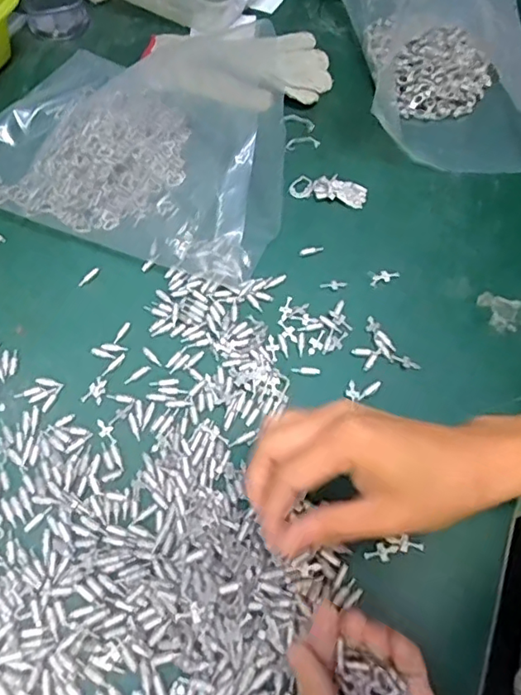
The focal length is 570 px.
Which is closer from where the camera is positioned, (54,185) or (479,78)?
(54,185)

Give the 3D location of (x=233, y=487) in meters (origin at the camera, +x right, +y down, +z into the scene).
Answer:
(-0.018, 0.086, 0.370)

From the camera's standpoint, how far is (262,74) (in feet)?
1.859

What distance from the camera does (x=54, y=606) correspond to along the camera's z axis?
337 mm

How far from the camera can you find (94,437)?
1.261 feet

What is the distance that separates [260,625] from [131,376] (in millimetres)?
174

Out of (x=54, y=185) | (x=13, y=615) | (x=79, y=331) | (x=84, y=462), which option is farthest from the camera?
(x=54, y=185)

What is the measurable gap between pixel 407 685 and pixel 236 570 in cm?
9.9

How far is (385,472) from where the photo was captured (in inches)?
11.12

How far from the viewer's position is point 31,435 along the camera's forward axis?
383 millimetres

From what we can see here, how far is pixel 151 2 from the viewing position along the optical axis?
622 millimetres

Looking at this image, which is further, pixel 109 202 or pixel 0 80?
pixel 0 80

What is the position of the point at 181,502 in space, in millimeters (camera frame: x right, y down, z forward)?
(-49, 93, 361)

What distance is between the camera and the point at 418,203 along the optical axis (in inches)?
19.27

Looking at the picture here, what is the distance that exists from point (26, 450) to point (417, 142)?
0.422 metres

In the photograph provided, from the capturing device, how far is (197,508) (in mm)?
358

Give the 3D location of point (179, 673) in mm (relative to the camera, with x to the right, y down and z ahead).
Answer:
(-45, 171, 326)

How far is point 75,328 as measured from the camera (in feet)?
1.394

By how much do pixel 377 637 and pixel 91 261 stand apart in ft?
1.068

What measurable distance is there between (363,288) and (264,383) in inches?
4.50

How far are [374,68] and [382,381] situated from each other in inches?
13.90

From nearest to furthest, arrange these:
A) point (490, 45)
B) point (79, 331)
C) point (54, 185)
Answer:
point (79, 331)
point (54, 185)
point (490, 45)

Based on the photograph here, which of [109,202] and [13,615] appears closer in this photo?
[13,615]
